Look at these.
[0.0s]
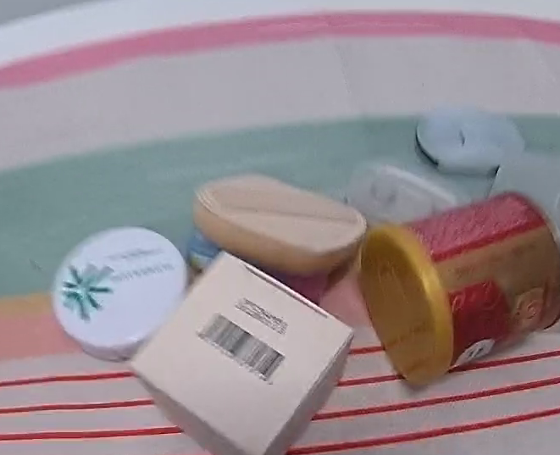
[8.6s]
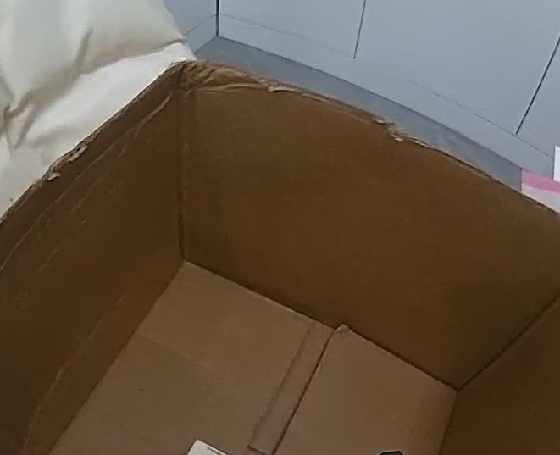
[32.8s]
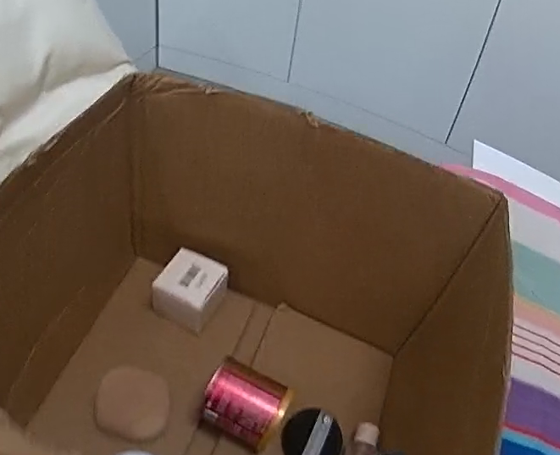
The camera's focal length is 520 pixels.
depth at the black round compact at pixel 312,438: 40.7 centimetres.
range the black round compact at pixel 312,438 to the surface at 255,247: 17.4 centimetres.
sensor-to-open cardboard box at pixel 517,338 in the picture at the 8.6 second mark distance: 35.7 centimetres.
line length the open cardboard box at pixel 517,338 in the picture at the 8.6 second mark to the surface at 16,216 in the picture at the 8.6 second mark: 34.3 centimetres.
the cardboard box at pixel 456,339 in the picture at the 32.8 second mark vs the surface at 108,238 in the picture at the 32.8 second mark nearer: The cardboard box at pixel 456,339 in the picture at the 32.8 second mark.
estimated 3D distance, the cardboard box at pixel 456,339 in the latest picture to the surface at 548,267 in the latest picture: 31.0 centimetres.
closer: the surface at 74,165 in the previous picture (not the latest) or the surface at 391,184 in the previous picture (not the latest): The surface at 74,165 in the previous picture (not the latest).
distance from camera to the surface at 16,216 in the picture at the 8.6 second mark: 22.5 centimetres.
